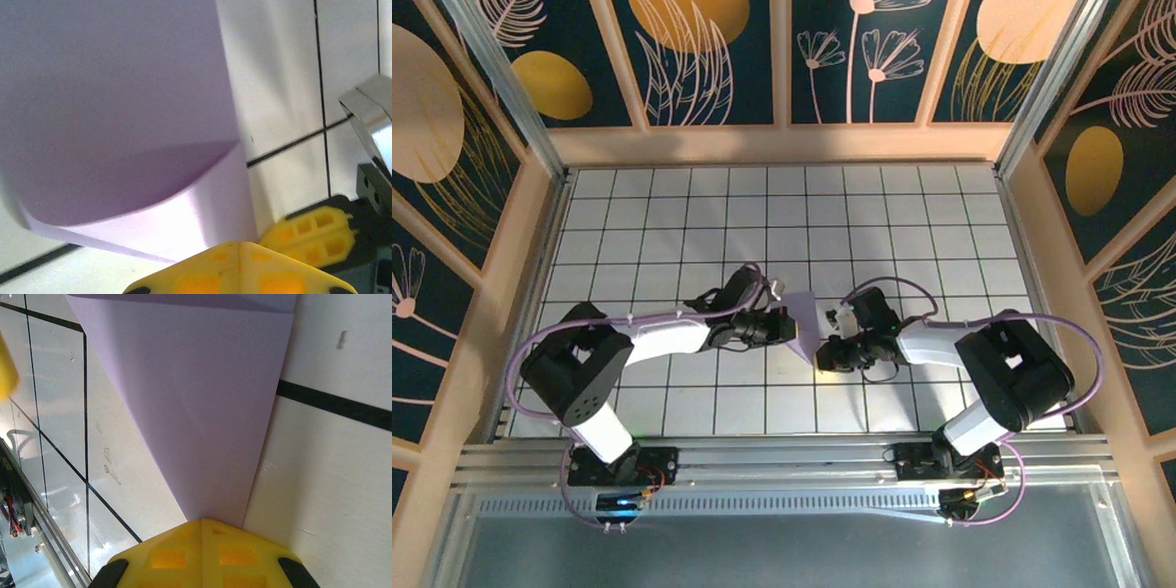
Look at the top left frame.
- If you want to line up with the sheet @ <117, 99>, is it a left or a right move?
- Hmm, left.
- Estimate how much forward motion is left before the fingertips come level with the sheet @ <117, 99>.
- Around 1.5 inches forward.
